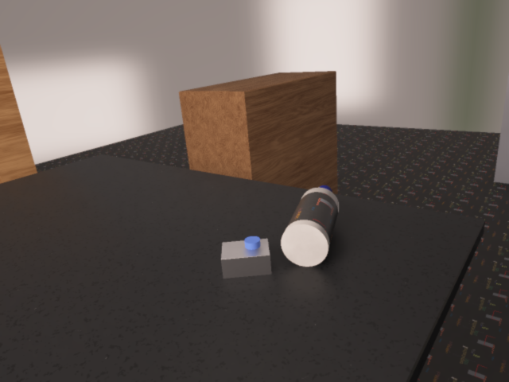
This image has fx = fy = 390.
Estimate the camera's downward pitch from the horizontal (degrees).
20
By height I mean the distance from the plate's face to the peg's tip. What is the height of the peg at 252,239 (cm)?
1.0
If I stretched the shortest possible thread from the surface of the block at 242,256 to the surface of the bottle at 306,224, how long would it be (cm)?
1.9
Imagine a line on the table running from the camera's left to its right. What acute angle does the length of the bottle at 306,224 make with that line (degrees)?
73
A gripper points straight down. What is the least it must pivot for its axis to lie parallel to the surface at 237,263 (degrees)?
0
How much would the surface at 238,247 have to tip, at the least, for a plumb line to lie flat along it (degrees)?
90
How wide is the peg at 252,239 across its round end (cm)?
2.4
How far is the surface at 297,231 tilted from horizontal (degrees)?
90
